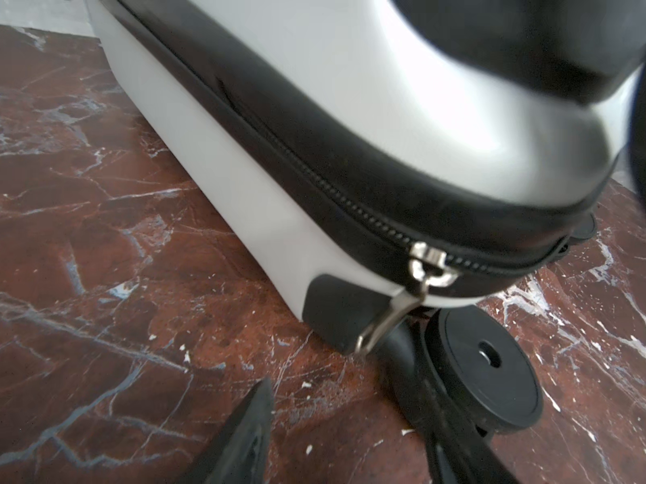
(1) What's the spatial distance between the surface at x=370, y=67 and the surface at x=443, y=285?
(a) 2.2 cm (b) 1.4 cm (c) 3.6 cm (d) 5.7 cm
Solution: d
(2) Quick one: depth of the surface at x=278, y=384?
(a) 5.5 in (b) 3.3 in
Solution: a
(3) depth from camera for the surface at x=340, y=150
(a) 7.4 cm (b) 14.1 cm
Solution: a
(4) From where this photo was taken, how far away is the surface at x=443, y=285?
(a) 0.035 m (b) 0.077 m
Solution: b
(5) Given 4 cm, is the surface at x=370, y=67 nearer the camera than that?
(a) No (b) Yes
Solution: a
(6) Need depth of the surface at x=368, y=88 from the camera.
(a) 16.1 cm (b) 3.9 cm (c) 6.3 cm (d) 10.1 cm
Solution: c
